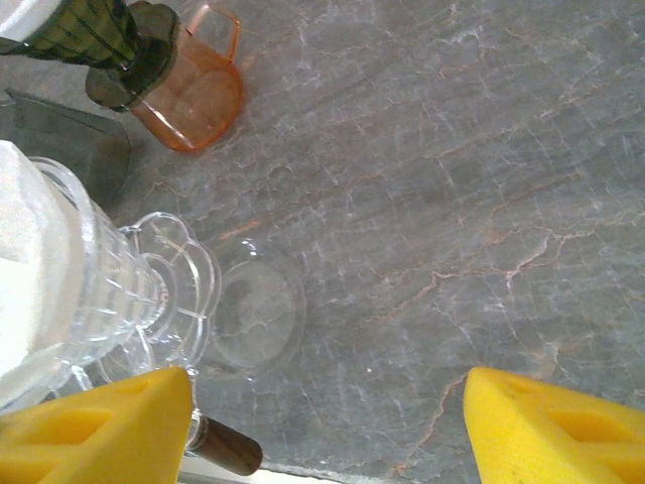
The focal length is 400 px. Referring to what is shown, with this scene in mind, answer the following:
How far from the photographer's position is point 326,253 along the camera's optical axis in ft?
1.017

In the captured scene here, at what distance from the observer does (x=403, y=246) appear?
28.8 centimetres

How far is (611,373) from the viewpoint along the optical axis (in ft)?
0.739

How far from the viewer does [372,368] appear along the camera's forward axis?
27.7cm

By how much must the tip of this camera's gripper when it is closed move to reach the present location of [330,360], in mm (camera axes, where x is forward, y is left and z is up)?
(196, -2, -54)

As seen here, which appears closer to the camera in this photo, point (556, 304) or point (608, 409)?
point (608, 409)

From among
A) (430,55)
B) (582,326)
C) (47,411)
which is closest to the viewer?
(47,411)

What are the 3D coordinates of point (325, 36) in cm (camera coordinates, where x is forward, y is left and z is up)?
(36.1, 0.2, 18.6)

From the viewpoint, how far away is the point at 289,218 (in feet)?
1.082

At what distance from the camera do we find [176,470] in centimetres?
8.7

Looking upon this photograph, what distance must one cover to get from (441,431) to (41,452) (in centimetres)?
24.3

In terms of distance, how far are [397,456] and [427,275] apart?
0.397 feet

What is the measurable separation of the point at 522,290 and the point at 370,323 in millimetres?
104

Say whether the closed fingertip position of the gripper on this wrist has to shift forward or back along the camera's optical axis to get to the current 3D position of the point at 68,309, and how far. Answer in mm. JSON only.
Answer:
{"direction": "forward", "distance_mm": 38}

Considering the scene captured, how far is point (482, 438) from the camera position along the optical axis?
0.278 feet

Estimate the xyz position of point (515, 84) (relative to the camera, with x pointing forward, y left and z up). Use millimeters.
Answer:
(285, -138, 113)

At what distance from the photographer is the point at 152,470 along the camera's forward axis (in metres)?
0.075

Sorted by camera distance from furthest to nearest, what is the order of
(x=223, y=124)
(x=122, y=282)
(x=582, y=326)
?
(x=223, y=124)
(x=582, y=326)
(x=122, y=282)

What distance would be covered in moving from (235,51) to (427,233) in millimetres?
273

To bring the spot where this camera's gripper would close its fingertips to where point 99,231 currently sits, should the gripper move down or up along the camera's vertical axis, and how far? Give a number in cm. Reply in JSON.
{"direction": "up", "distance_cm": 3.8}

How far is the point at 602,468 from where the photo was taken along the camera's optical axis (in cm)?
5.5

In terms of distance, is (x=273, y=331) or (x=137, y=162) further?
(x=137, y=162)

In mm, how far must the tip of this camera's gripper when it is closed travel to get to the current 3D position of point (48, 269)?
100

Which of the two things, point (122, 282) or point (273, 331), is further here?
point (273, 331)

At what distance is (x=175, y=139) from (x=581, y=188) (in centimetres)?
32.3

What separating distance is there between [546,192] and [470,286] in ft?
0.265

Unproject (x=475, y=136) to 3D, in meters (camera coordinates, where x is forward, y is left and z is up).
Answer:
(0.287, -0.109, 0.075)
